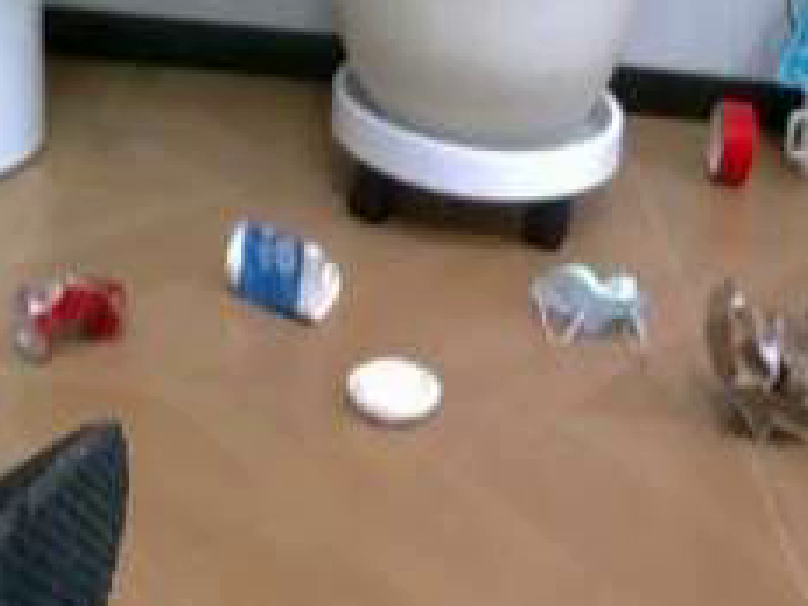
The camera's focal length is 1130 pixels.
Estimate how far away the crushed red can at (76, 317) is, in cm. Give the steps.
True size ≈ 10.4 cm
Endpoints: (19, 317), (124, 317)
Size in pixels = 124 − 19 = 105 px
Depth = focal length × true size / size in pixels = 1130 × 10.4 / 105 = 111.9 cm
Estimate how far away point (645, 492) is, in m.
1.103
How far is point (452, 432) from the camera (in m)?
1.143
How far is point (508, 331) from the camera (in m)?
1.310
